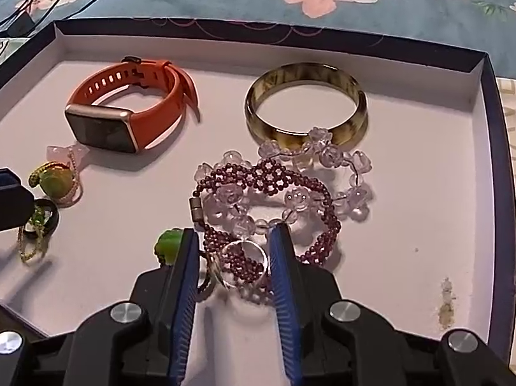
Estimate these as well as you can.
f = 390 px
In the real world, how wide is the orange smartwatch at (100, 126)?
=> It measures about 7.0cm.
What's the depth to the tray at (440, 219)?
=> About 14.6cm from the camera.
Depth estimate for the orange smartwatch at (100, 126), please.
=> The orange smartwatch at (100, 126) sits about 19.1cm away.
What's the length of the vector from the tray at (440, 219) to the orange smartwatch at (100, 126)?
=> Looks like 16.5cm.
